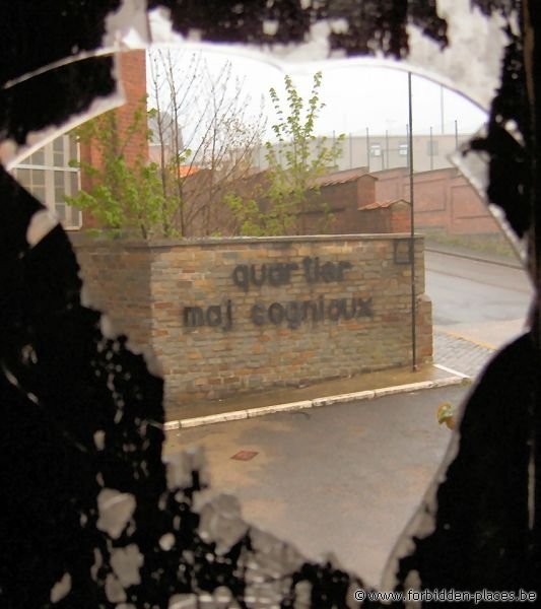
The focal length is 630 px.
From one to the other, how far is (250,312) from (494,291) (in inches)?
337

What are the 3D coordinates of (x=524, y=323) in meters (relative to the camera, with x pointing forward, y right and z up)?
(1.49, 0.60, -0.04)

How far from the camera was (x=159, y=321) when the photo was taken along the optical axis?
6652mm

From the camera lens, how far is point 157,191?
5371 mm

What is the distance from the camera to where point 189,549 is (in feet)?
4.64

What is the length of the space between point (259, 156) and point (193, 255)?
350cm

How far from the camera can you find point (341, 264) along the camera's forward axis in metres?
8.02

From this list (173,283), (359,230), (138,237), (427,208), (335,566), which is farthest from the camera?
(427,208)

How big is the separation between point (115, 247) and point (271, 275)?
431cm

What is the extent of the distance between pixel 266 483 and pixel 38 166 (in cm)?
338

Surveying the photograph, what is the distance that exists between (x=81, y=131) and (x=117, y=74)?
2315mm

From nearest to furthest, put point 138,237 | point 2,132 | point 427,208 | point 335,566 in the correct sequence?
point 2,132, point 335,566, point 138,237, point 427,208

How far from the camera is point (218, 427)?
6262 mm

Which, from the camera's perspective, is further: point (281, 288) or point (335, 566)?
point (281, 288)

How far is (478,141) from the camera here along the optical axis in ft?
4.69

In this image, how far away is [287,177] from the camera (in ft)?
31.0

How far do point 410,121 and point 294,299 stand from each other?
13.5ft

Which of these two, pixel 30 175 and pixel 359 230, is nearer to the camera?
pixel 30 175

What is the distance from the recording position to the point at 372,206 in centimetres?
934

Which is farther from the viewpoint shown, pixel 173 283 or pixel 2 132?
pixel 173 283

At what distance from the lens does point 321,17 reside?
139 centimetres

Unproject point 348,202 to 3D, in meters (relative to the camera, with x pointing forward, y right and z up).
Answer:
(10.42, 1.30, 1.69)

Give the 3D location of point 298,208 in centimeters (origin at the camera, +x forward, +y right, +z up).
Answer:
(977, 44, 149)
